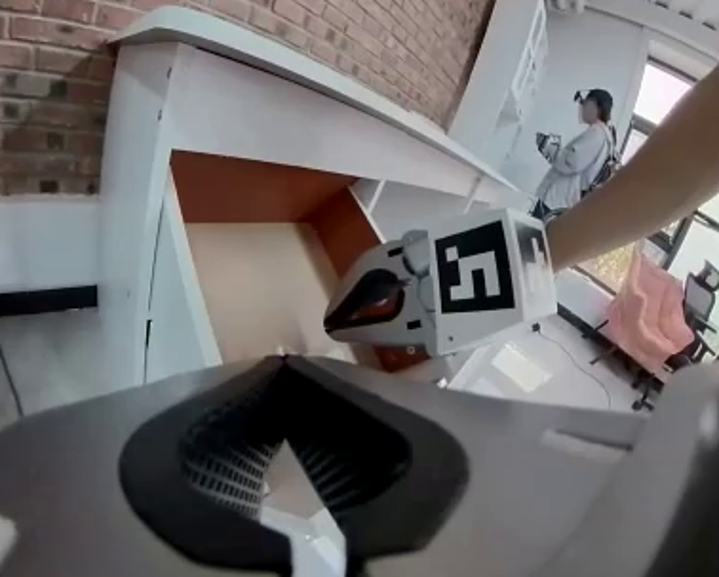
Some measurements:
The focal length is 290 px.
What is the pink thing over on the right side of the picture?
A pink chair
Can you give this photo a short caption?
Grippers beside an open drawer
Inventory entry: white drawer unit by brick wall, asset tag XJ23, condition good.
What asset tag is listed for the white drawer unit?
The asset tag listed for the white drawer unit is XJ23.
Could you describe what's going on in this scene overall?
A camera on a gripper looks toward a white piece of furniture with an open drawer, set against a brick wall. A second gripper with a black and white square marker reaches in from the right, with an arm behind it. In the background, a person in a cap stands near large windows, and there is a pink chair on the right.
Tell me the distance from the viewpoint to the white cabinet at (x=293, y=88).
0.20 meters
